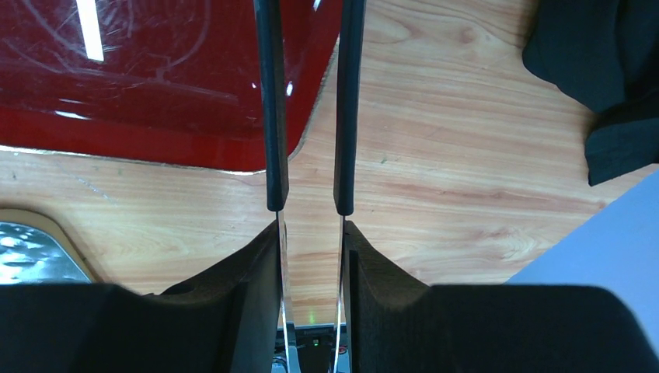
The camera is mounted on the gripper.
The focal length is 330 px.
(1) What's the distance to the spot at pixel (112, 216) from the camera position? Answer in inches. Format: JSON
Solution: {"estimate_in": 8.5}
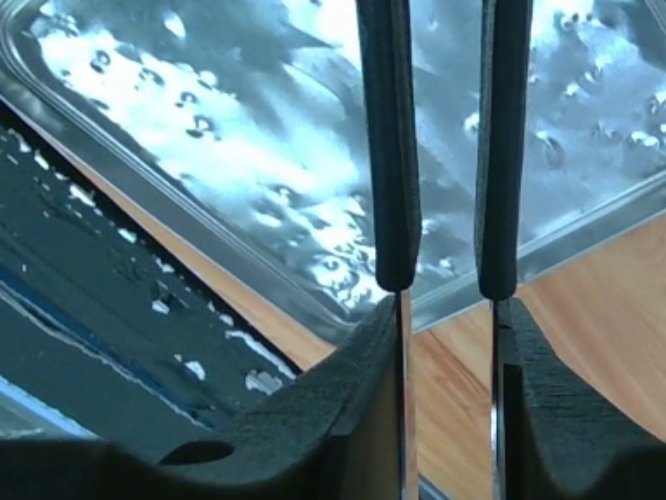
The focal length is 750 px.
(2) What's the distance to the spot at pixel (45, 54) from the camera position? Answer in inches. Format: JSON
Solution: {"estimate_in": 9.9}
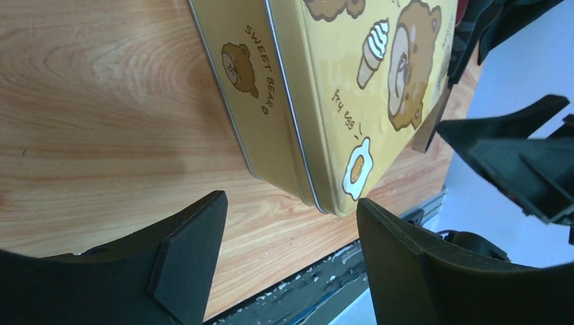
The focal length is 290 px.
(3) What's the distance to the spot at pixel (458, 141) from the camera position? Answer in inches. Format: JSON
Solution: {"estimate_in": 11.1}
